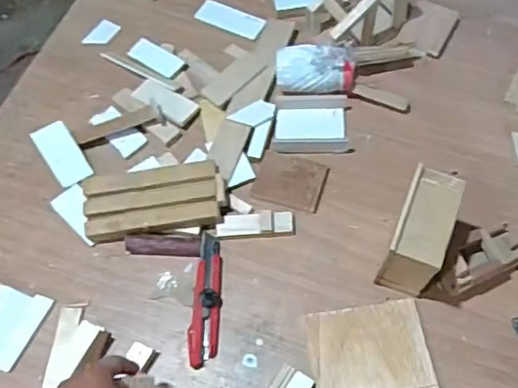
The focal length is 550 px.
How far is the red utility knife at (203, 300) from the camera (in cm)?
64.8
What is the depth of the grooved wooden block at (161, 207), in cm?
69.1
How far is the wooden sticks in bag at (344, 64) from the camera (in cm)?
76.5
